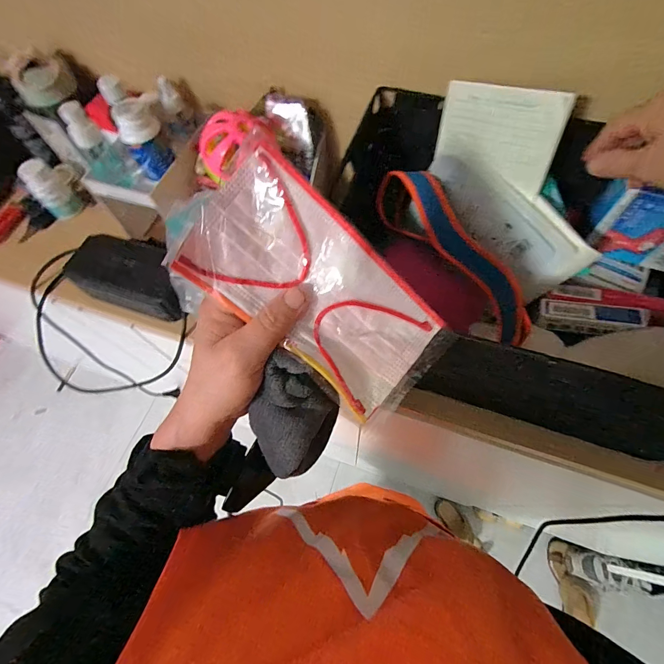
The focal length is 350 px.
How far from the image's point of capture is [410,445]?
1.272 m

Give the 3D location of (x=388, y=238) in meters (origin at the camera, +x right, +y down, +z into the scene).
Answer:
(0.079, -0.131, 0.493)

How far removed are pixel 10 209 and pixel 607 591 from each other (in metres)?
1.735

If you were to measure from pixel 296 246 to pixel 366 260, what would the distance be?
4.7 cm

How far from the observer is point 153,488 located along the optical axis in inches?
10.87

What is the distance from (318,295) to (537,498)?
114.9cm

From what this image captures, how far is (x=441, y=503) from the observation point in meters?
1.222

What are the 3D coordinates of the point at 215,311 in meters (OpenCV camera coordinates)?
(-0.076, -0.014, 0.231)

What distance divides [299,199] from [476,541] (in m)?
1.329

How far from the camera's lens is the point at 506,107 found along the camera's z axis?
354 millimetres

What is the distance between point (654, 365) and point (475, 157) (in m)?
0.281

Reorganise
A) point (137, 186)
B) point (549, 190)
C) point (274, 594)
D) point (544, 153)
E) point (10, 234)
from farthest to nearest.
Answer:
1. point (10, 234)
2. point (137, 186)
3. point (549, 190)
4. point (544, 153)
5. point (274, 594)

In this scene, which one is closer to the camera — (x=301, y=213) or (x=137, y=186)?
(x=301, y=213)

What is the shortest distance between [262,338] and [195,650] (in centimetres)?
16.9

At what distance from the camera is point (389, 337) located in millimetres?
254

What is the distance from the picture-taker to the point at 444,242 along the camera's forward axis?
0.421 metres

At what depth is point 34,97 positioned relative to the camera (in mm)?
508

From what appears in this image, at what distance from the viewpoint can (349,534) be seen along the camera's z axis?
0.278 meters

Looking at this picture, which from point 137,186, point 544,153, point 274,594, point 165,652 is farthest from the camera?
point 137,186

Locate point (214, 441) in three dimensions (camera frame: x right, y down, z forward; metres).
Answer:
(-0.089, 0.082, 0.269)

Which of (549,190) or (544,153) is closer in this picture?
(544,153)

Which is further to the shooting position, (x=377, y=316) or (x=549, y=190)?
(x=549, y=190)

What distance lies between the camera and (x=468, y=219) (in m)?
0.419
